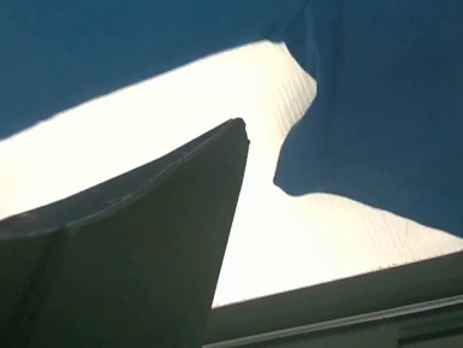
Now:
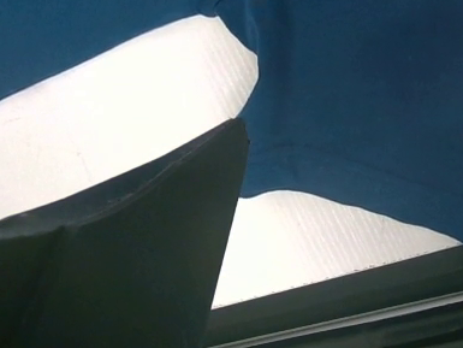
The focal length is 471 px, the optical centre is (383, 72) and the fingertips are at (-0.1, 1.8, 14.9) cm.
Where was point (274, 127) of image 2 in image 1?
[321, 138]
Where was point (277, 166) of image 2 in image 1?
[319, 172]
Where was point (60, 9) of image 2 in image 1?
[148, 28]
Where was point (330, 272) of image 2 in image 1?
[357, 269]
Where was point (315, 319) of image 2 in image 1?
[340, 314]
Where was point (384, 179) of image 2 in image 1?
[410, 187]
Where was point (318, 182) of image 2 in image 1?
[353, 187]
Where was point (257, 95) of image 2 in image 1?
[310, 112]
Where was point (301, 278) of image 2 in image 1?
[331, 274]
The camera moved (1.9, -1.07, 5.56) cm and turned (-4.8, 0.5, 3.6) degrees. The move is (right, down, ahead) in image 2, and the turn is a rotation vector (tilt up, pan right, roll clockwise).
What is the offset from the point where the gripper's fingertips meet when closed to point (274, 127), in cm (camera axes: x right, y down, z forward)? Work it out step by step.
Match in image 1: (321, 138)
Lens distortion: small
With the camera's turn undone = (321, 138) rotated by (4.8, -0.5, -3.6) degrees = (320, 102)
Disparity in x = 320 − 274 = 46 px
Pixels from centre = 320 − 383 = -63 px
Depth = (focal length × move right − pixels from centre × move ahead) / disparity = (471 × 1.9 − (-63) × 5.56) / 46 = (894.9 − (-350.28)) / 46 = 1245.18 / 46 = 27.1 cm
Right of the camera = (x − centre x) × depth / focal length = (274 − 383) × 27.1 / 471 = -6.3 cm
Down from the camera = (y − centre y) × depth / focal length = (127 − 72) × 27.1 / 471 = 3.2 cm
From the fingertips = (right, down, depth) − fingertips = (-6.3, 3.2, 27.1) − (-0.1, 1.8, 14.9) = (-6.2, 1.4, 12.2) cm
Would the fingertips close on that exact spot? no
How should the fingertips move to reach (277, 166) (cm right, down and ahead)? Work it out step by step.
Match in image 1: (319, 172)
Lens distortion: small
With the camera's turn undone = (319, 172) rotated by (4.8, -0.5, -3.6) degrees = (321, 135)
Disparity in x = 321 − 277 = 44 px
Pixels from centre = 321 − 383 = -62 px
Depth = (focal length × move right − pixels from centre × move ahead) / disparity = (471 × 1.9 − (-62) × 5.56) / 44 = (894.9 − (-344.72)) / 44 = 1239.62 / 44 = 28.2 cm
Right of the camera = (x − centre x) × depth / focal length = (277 − 383) × 28.2 / 471 = -6.3 cm
Down from the camera = (y − centre y) × depth / focal length = (166 − 72) × 28.2 / 471 = 5.6 cm
From the fingertips = (right, down, depth) − fingertips = (-6.3, 5.6, 28.2) − (-0.1, 1.8, 14.9) = (-6.2, 3.8, 13.3) cm
Would the fingertips close on that exact spot? no
